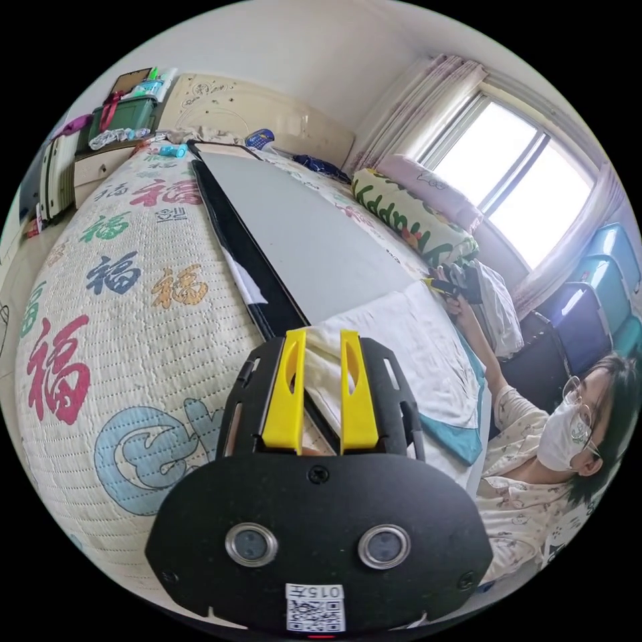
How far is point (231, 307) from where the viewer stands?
0.325 meters

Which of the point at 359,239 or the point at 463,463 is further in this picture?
the point at 359,239

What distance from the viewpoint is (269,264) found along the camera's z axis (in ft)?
1.414

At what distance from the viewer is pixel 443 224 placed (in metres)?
1.398

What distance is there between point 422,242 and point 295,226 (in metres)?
1.449

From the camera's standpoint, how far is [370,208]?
5.994ft

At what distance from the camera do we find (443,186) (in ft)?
4.533

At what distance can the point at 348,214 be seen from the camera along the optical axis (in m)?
1.139

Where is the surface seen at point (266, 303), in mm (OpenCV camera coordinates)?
(-114, -49, 361)

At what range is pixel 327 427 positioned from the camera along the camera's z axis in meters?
0.274

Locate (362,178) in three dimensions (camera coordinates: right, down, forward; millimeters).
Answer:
(458, -1761, 1776)

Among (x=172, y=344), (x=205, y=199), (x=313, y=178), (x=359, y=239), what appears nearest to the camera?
(x=172, y=344)

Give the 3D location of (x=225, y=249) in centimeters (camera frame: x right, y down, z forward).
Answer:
(-23.6, -18.8, 39.0)

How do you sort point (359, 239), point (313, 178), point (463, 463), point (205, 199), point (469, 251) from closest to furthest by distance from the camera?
point (463, 463) → point (205, 199) → point (359, 239) → point (469, 251) → point (313, 178)

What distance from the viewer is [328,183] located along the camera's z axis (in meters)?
1.881

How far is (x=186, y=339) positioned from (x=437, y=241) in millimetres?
1903

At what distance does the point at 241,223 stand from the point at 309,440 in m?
0.582

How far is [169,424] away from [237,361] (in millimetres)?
141

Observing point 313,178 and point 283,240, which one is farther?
point 313,178

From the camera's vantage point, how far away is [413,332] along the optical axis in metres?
0.550

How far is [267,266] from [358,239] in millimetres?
609

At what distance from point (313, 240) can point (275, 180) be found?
30.60 inches

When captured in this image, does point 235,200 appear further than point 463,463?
Yes
